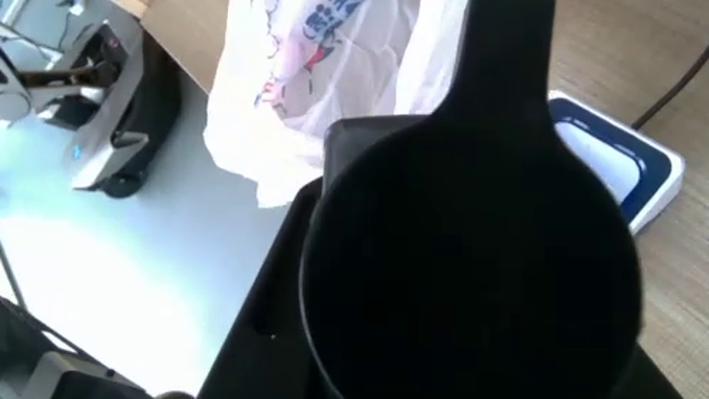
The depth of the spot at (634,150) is 26.2 cm.
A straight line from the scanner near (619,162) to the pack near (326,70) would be 30.3 cm long.
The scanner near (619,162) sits 26.7 cm from the camera.
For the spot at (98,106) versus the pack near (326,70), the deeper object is the spot at (98,106).
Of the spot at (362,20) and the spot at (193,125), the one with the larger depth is the spot at (193,125).
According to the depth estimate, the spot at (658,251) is 30.4 cm from the camera.
